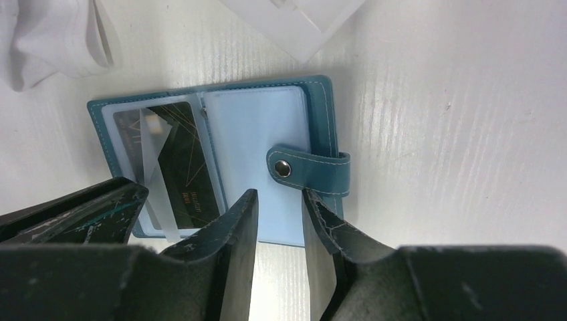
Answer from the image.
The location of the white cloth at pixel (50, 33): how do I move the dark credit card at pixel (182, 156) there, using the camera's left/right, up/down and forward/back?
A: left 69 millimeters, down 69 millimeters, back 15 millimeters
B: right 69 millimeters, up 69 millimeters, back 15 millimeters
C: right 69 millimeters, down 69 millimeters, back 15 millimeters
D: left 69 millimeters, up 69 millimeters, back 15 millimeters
D
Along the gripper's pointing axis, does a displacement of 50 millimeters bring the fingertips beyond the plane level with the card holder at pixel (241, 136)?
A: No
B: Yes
B
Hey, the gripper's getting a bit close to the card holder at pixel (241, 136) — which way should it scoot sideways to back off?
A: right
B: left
A
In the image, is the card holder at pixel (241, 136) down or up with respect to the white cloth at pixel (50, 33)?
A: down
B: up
A
